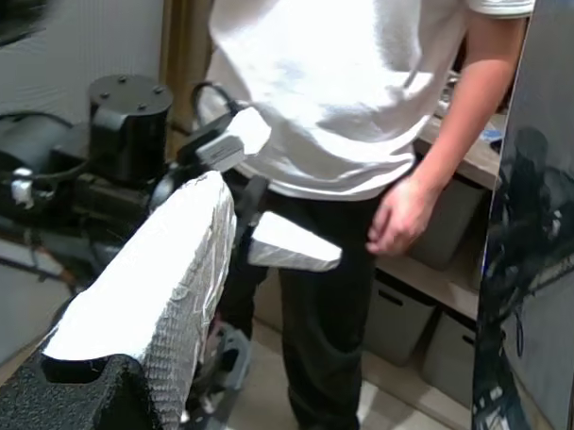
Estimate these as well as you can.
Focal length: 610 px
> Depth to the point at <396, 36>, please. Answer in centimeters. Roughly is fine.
approx. 84cm
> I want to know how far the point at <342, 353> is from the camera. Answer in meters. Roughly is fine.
approx. 1.33m
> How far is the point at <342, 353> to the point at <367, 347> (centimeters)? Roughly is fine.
approx. 54cm
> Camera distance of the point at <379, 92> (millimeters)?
approx. 885mm
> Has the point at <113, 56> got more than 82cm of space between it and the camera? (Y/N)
Y
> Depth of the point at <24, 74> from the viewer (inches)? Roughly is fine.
approx. 47in
